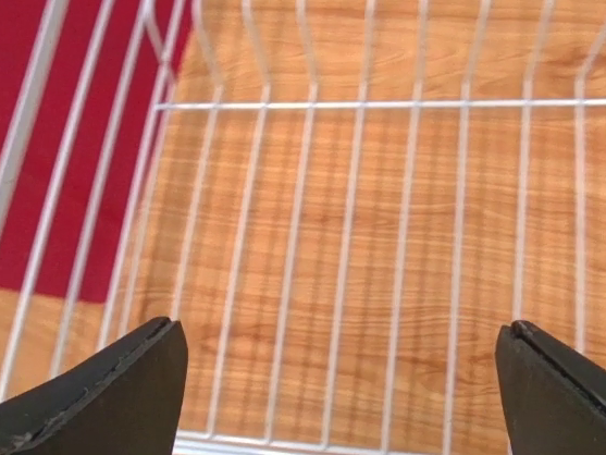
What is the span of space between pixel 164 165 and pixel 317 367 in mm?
167

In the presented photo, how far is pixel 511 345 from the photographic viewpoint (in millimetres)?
136

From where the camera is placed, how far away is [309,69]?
452mm

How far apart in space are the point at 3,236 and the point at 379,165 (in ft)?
0.810

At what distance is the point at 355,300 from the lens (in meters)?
0.385

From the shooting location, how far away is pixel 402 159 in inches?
16.14

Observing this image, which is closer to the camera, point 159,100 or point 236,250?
point 236,250

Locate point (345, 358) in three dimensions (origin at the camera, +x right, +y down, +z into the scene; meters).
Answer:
(0.023, 0.071, 0.373)

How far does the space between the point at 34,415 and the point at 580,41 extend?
39.4 cm

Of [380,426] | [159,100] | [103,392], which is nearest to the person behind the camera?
[103,392]

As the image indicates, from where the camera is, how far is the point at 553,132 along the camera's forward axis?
1.283 feet

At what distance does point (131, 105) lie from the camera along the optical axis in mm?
477

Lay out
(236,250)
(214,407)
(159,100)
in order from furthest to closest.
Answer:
(159,100) → (236,250) → (214,407)

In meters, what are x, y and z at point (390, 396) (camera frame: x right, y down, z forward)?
(0.046, 0.088, 0.359)

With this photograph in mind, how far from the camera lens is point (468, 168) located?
397 millimetres

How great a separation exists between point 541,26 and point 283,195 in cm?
18.4

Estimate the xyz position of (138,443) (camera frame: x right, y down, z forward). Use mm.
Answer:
(-28, 38, 122)

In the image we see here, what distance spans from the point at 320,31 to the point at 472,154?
135mm

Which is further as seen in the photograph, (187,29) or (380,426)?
(187,29)

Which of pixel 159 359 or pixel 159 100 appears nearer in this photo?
pixel 159 359

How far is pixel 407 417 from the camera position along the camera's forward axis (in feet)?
1.159

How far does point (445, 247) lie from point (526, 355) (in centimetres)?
26.1

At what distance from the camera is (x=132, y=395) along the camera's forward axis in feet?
0.388
